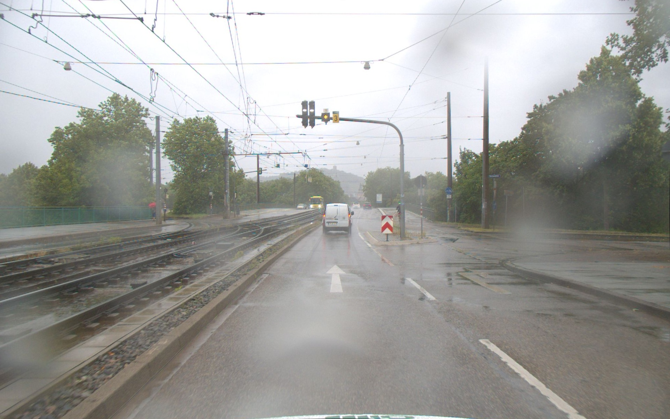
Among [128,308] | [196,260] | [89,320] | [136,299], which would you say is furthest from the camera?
[196,260]

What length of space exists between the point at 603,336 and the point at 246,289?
240 inches

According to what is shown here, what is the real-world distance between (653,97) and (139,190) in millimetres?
49460

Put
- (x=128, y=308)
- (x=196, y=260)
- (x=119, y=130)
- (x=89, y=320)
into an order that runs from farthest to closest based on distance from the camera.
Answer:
1. (x=119, y=130)
2. (x=196, y=260)
3. (x=128, y=308)
4. (x=89, y=320)

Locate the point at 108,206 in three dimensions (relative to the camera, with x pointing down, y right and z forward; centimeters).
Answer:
(8, -2242, 5443)

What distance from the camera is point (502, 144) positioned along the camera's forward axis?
52.5m

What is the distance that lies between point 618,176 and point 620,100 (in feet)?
22.1

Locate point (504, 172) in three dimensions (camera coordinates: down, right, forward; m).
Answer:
(-2.60, 13.26, 45.47)

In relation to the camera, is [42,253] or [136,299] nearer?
[136,299]

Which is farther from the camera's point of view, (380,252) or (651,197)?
(651,197)

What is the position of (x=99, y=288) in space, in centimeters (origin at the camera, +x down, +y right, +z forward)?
(152, -468, 1092)

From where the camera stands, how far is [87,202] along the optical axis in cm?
4800

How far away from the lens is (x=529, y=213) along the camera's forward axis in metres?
46.8

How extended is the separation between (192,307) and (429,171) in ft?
59.6

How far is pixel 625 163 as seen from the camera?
3875 cm

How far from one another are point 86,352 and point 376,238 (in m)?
19.9

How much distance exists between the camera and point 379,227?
974 inches

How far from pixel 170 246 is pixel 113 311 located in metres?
14.5

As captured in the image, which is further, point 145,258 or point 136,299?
point 145,258

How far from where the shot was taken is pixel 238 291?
9781 millimetres

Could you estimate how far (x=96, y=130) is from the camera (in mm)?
65483

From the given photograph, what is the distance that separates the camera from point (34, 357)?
5647 millimetres

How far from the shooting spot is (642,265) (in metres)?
14.3
